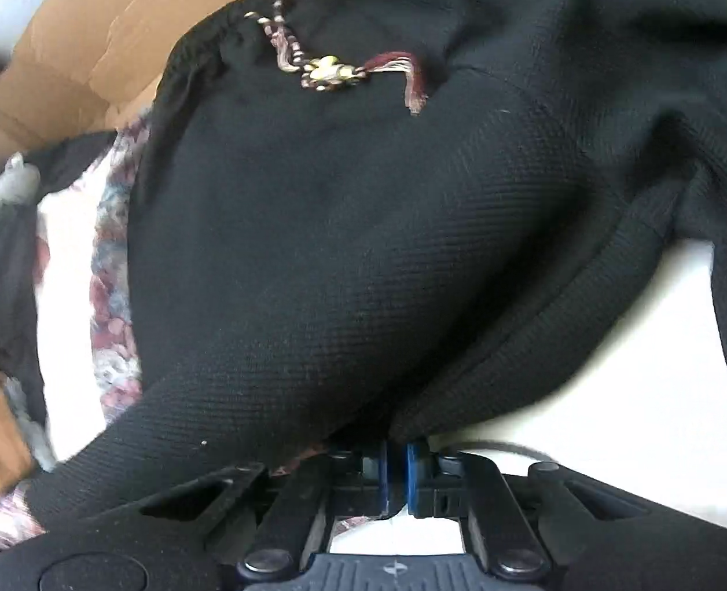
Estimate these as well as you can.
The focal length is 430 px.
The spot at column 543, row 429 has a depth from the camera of 128 mm.
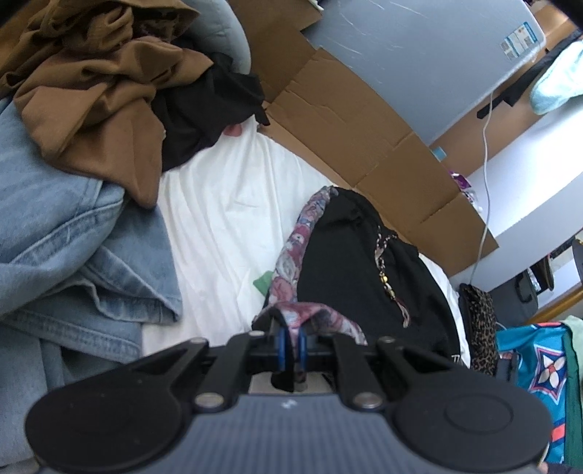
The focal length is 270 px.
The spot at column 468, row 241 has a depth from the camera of 649 mm.
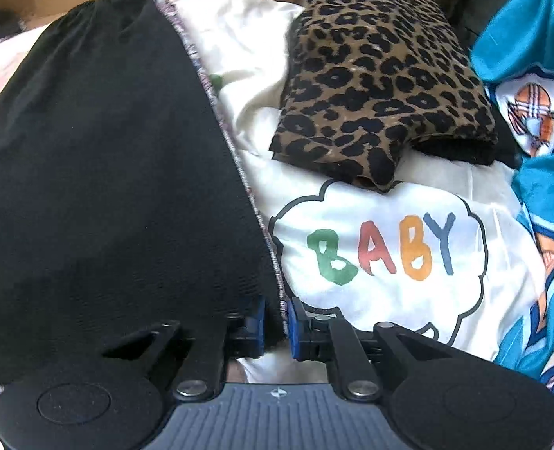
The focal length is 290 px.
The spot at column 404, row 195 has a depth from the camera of 213 mm.
